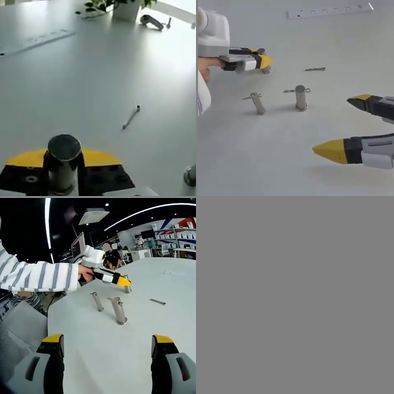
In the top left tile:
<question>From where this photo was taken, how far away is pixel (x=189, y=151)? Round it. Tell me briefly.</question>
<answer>Its depth is about 19 cm.</answer>
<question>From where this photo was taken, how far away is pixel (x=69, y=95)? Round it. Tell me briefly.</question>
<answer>Its depth is about 23 cm.</answer>
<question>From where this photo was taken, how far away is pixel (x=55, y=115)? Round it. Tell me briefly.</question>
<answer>Its depth is about 20 cm.</answer>
